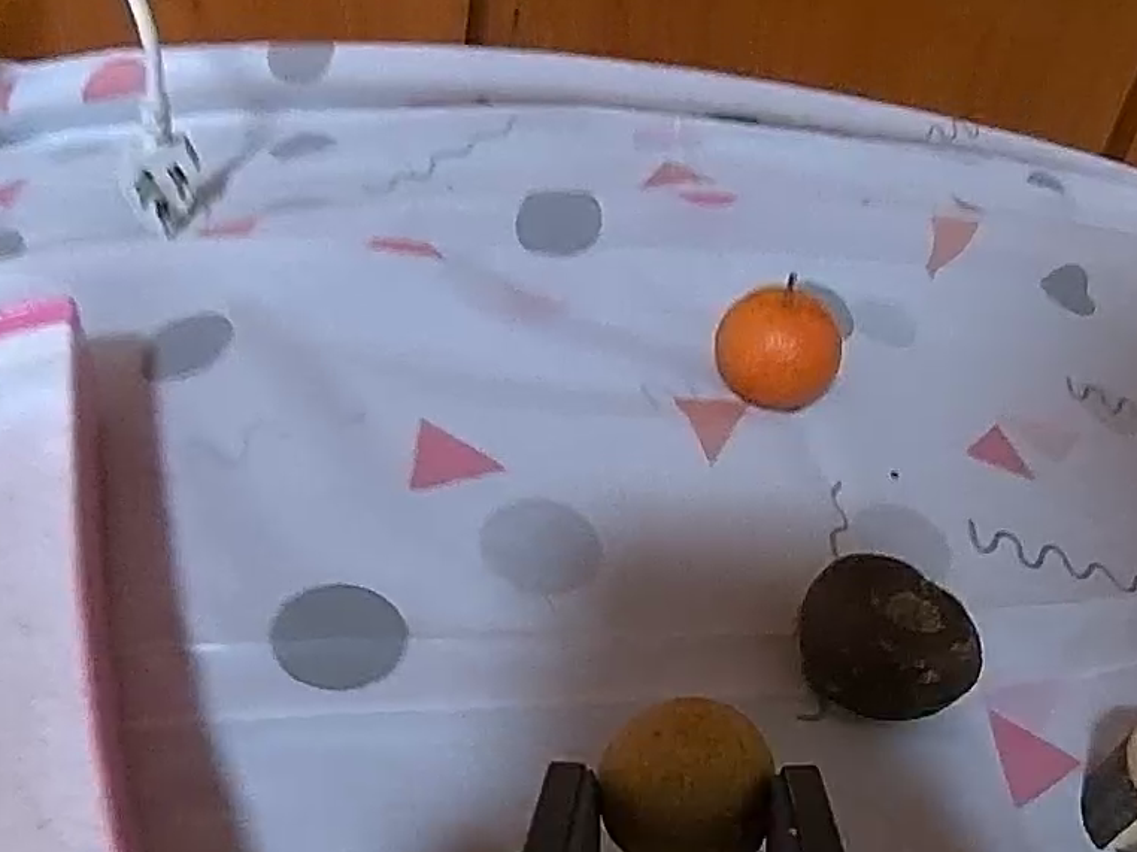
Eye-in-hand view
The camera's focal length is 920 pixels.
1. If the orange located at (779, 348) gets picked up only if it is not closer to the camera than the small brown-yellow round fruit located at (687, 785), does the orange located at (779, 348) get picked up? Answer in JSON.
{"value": "yes"}
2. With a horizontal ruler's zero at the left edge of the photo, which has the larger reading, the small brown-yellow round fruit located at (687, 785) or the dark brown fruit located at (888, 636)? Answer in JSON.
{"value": "the dark brown fruit"}
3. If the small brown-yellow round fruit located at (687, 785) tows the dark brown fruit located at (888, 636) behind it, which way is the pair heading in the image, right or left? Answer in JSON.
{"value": "left"}
